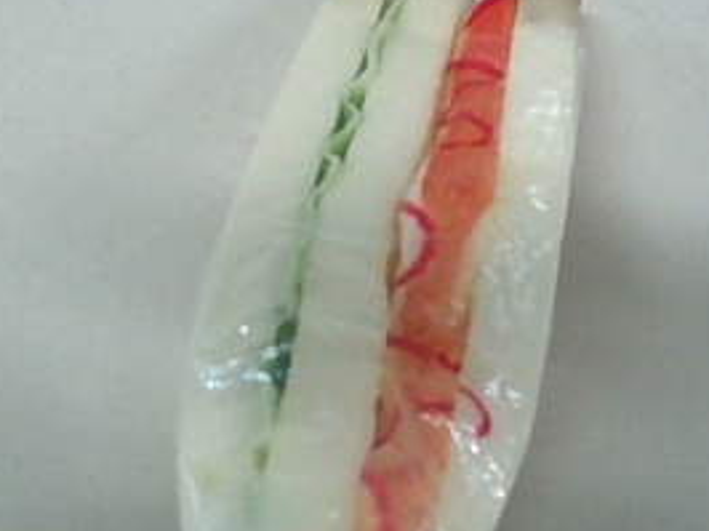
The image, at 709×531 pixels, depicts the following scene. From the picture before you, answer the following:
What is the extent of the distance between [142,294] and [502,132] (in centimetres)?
10.3

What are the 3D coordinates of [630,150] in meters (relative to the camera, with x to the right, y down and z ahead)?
(0.057, -0.023, 0.209)

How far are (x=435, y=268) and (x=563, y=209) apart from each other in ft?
0.07

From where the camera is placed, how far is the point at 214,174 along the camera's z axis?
21.9cm

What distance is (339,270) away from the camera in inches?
5.49

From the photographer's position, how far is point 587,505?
0.23 metres

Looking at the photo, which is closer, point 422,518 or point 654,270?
point 422,518

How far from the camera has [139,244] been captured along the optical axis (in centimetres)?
22.4

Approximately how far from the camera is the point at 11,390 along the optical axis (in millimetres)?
235

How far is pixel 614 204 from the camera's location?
212 mm

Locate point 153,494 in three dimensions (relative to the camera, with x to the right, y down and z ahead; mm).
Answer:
(-46, 52, 238)

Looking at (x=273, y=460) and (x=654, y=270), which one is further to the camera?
(x=654, y=270)

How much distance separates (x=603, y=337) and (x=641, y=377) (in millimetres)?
12

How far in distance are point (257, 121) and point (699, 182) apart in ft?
0.30

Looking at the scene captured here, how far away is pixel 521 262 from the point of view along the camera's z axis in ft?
0.47

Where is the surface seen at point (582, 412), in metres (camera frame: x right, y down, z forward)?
(0.050, 0.032, 0.223)

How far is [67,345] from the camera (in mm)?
231

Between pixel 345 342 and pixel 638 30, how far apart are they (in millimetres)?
107

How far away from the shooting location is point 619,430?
0.22 meters

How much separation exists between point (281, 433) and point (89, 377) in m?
0.12

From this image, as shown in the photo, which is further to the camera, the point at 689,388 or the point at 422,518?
the point at 689,388
